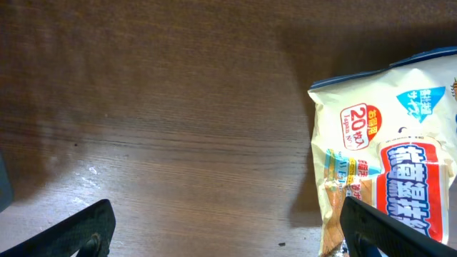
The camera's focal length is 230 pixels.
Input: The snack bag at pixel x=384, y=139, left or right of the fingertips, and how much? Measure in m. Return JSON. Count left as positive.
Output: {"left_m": -0.129}
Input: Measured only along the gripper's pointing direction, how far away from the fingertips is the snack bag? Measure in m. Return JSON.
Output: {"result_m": 0.097}
